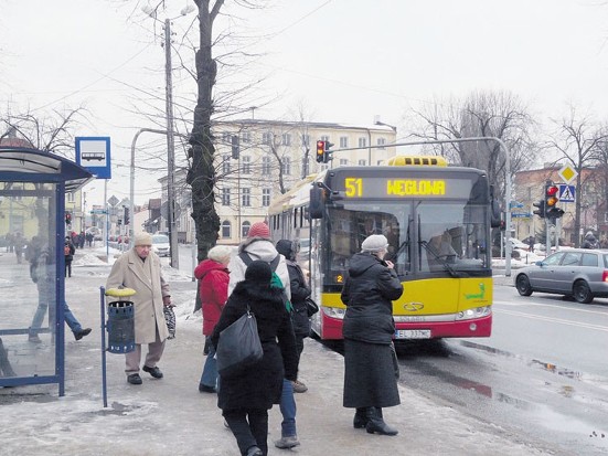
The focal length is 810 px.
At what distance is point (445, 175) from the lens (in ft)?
40.8

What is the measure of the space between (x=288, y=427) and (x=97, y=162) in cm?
824

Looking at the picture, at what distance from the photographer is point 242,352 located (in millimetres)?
5445

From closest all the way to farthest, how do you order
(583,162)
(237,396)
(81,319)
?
1. (237,396)
2. (81,319)
3. (583,162)

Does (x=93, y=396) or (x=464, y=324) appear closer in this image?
(x=93, y=396)

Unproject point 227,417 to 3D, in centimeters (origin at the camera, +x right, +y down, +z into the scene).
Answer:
(-53, 131, 562)

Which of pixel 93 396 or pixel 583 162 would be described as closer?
pixel 93 396

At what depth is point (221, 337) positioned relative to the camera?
18.3 ft

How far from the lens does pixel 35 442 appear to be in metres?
6.47

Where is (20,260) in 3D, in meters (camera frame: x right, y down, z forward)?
(-3.00, 0.34, 8.62)

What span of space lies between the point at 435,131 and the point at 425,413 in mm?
52095

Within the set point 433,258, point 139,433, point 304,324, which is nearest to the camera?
point 139,433

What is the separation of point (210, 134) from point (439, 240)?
6.41m

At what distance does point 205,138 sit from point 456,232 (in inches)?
251

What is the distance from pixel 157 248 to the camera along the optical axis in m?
60.2

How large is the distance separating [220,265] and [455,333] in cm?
483

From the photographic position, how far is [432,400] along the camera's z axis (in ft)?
28.7

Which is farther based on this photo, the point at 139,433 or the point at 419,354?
the point at 419,354

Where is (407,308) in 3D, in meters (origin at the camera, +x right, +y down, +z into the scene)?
(1.53, 1.19, 11.92)

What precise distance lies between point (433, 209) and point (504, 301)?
11.9 metres

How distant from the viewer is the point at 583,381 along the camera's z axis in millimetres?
10758

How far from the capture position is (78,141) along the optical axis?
1346 centimetres

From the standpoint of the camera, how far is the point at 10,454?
610 centimetres
